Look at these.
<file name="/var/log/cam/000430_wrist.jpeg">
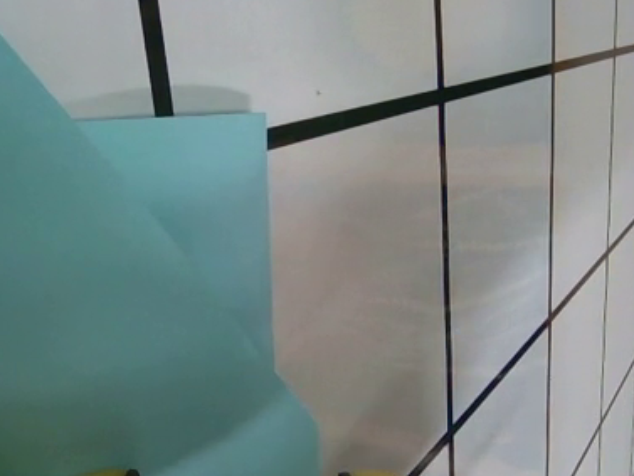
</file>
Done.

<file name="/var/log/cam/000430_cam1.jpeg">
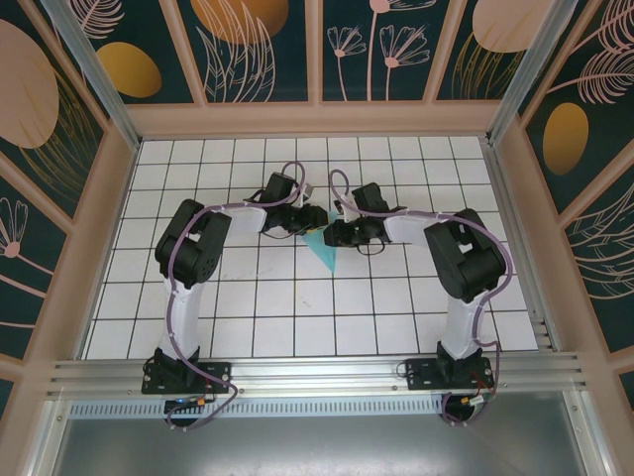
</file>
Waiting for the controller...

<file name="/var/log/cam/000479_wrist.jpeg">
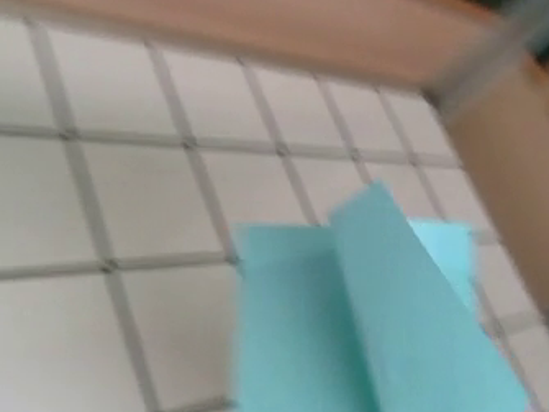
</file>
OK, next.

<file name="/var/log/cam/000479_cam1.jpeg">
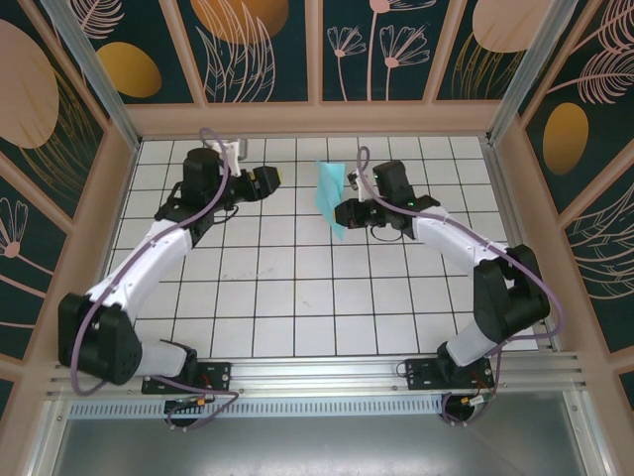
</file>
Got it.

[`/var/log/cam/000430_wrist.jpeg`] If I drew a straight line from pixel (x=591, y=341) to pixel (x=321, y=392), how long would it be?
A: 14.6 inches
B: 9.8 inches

B

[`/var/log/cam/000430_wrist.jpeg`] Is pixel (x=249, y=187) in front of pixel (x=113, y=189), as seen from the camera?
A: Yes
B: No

B

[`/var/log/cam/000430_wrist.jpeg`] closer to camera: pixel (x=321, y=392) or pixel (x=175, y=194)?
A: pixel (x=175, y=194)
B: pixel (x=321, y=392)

A

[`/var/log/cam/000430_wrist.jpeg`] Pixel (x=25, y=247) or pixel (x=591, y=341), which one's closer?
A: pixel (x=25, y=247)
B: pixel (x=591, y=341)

A

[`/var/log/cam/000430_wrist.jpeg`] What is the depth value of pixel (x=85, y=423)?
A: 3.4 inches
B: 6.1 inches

A

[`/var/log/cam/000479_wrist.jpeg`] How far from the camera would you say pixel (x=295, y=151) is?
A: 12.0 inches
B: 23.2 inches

B

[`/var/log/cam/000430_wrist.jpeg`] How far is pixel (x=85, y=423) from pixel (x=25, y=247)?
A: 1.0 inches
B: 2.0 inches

A

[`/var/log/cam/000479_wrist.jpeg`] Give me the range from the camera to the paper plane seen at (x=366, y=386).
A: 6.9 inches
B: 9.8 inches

B

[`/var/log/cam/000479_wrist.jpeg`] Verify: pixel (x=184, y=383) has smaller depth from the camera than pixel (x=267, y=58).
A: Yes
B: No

A

